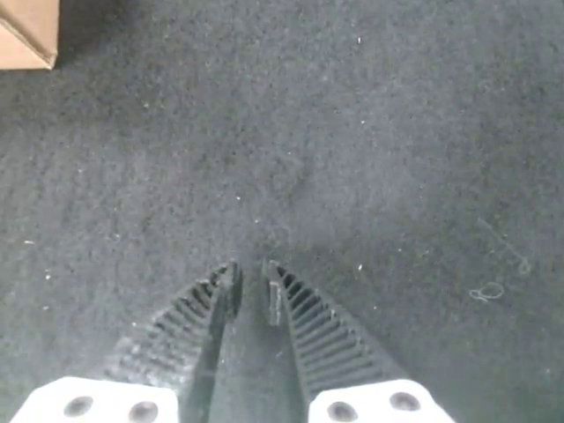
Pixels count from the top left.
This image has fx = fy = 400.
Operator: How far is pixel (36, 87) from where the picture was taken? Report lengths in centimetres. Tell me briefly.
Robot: The camera is 15.2cm from pixel (36, 87).
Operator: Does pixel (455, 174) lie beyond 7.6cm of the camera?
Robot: Yep
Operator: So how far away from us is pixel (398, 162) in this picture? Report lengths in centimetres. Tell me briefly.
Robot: I'd say 15.2cm.
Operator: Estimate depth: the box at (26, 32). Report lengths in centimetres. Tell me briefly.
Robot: It's roughly 13.1cm from the lens.
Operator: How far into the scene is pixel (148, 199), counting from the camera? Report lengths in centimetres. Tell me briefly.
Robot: 15.0cm.
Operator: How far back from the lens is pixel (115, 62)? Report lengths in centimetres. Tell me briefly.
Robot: It's roughly 15.4cm from the lens.
